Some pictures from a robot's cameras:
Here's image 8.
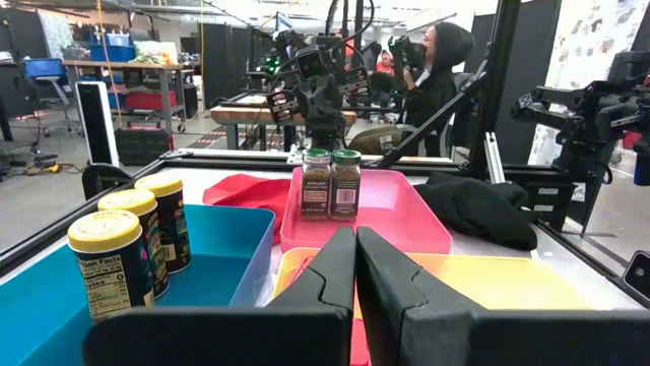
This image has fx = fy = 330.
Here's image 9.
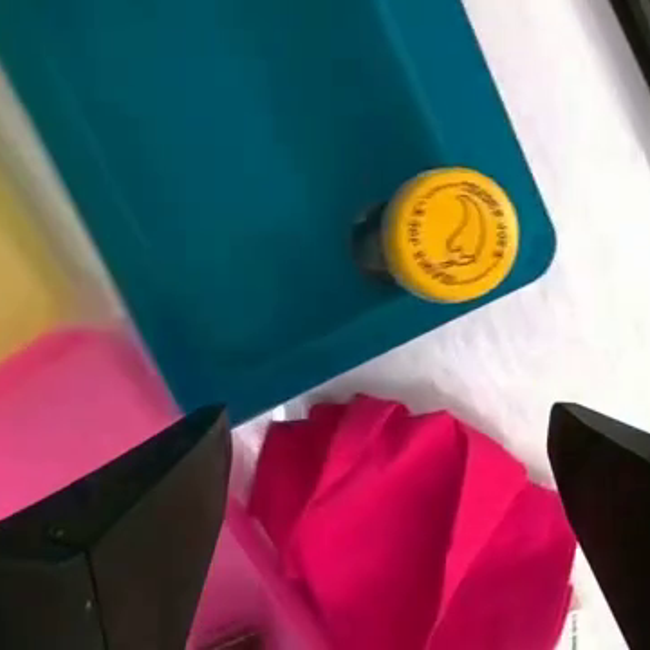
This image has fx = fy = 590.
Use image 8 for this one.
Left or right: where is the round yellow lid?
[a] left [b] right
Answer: a
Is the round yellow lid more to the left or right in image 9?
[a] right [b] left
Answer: a
